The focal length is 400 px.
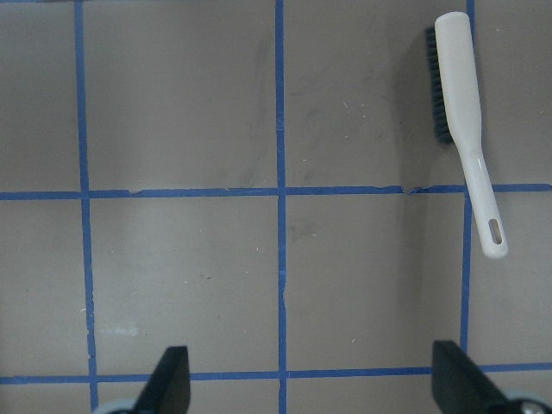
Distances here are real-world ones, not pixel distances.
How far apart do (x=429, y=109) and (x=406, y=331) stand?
0.29 m

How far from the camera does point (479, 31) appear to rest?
0.49 metres

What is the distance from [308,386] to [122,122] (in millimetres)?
411

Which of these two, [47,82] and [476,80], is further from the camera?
[47,82]

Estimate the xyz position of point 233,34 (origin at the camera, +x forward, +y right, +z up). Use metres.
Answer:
(0.484, -0.053, 0.211)

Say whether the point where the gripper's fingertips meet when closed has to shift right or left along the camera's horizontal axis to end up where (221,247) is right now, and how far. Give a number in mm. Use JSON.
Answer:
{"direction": "left", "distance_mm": 83}

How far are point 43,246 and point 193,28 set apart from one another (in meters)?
0.33

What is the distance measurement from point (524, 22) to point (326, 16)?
0.808ft

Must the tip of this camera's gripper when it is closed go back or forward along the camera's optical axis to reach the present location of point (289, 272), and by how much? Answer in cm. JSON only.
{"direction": "forward", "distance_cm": 35.1}

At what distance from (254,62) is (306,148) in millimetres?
122

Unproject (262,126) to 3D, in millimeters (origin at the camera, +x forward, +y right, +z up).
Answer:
(495, -18, 102)

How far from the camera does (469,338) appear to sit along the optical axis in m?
0.53

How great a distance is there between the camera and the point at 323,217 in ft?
1.66

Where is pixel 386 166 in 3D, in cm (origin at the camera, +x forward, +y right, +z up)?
(50.3, 13.8, 5.3)

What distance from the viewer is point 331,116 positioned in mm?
496

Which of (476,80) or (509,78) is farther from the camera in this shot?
(509,78)

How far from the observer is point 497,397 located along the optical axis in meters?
0.11

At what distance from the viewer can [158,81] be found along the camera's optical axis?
1.598 feet

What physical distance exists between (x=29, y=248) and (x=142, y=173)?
0.17 m

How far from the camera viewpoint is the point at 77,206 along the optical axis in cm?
49.8

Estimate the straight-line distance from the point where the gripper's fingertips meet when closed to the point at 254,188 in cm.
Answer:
35.3

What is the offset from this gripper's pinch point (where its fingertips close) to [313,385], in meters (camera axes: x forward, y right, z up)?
(0.365, 0.036, -0.174)

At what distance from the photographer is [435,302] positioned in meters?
0.52

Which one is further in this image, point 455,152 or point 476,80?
point 455,152

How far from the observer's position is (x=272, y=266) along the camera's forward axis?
0.51 meters
